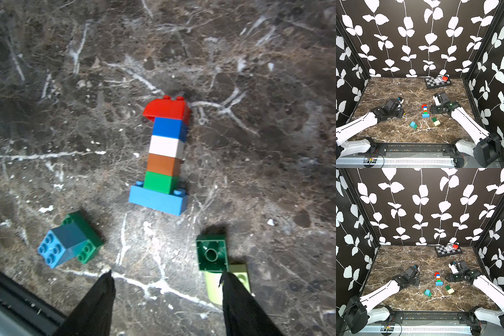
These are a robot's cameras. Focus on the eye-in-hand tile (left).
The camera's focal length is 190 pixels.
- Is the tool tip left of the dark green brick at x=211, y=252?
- yes
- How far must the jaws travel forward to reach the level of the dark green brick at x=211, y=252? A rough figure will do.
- around 4 inches
